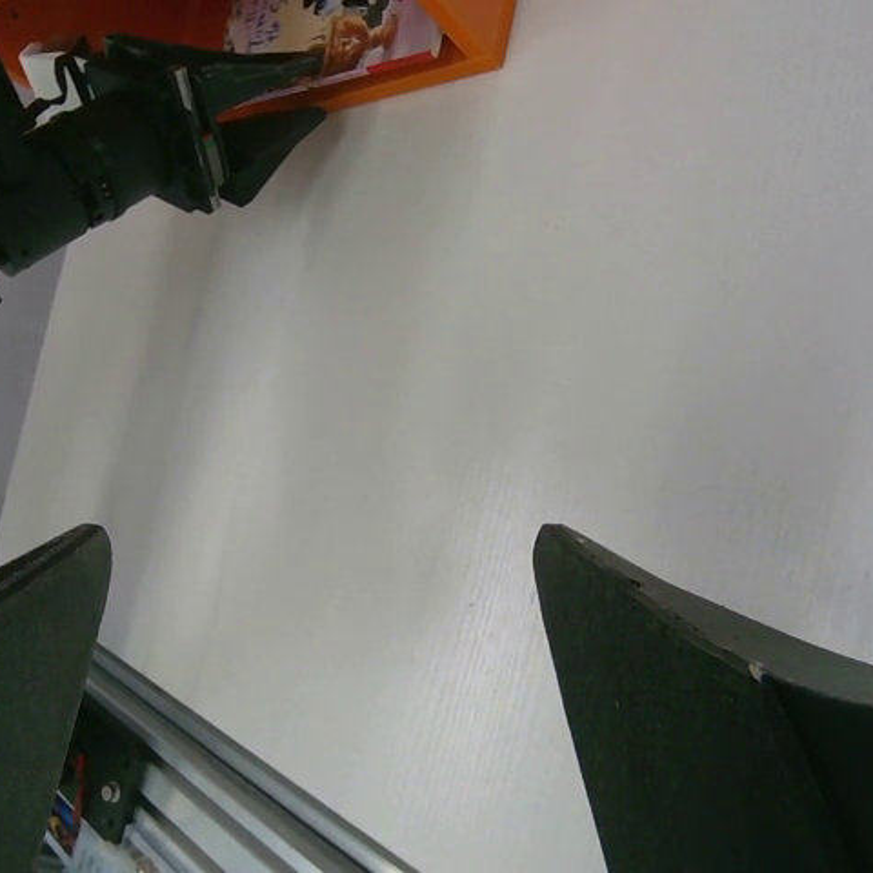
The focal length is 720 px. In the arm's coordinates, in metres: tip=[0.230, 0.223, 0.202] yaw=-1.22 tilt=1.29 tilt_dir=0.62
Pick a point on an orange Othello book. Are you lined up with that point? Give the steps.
Orange Othello book: at (473, 28)
Spot straight below the gripper: (645, 601)
Error right in the image ≈ -0.033 m
Error up in the image ≈ 0.287 m
Image right, in the arm's axes = (cos(yaw), sin(yaw)) = (cos(-1.22), sin(-1.22)) = (0.344, -0.939)
Image up, in the arm's axes = (-sin(yaw), cos(yaw)) = (0.939, 0.344)
Move = error right × image right + error up × image up = -0.033 × (0.344, -0.939) + 0.287 × (0.939, 0.344) = (0.258, 0.130) m
Target = tip + move = (0.230, 0.223) + (0.258, 0.130) = (0.488, 0.353) m
Distance to move = √(0.258² + 0.130²) = 0.289 m
Lined up (within 0.02 m)? 0.289 ≥ 0.02, so no
